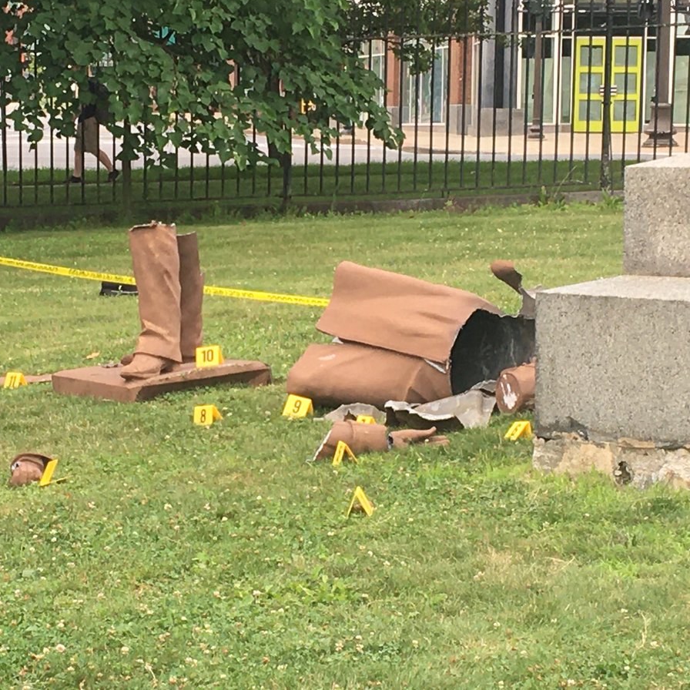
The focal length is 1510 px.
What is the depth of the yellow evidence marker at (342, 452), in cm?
567.2
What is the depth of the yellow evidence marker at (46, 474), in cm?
559.0
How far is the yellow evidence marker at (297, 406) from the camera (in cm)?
662.1
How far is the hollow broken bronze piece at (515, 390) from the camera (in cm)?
621.5
